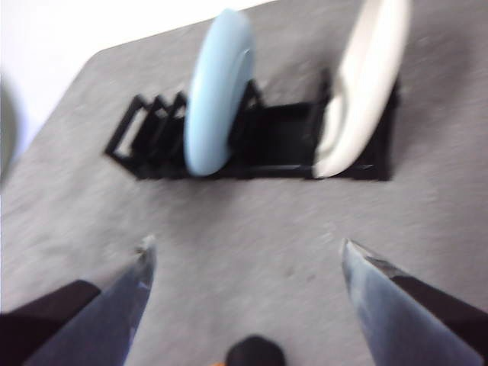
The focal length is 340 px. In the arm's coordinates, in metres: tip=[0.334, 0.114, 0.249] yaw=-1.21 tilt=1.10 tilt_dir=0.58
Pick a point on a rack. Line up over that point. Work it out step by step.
Rack: at (259, 146)
Where the gripper would land: below the picture
Gap right in the picture ≈ -0.073 m
Gap up in the picture ≈ 0.277 m
Picture right, in the arm's axes = (cos(yaw), sin(yaw)) = (cos(-1.21), sin(-1.21)) = (0.353, -0.936)
Picture up, in the arm's axes = (-sin(yaw), cos(yaw)) = (0.936, 0.353)
Move = gap right × picture right + gap up × picture up = -0.073 × (0.353, -0.936) + 0.277 × (0.936, 0.353) = (0.234, 0.166) m
Target = tip + move = (0.334, 0.114) + (0.234, 0.166) = (0.568, 0.280) m
Length of the move = √(0.234² + 0.166²) = 0.287 m
Lined up already (within 0.02 m)? 0.287 ≥ 0.02, so no
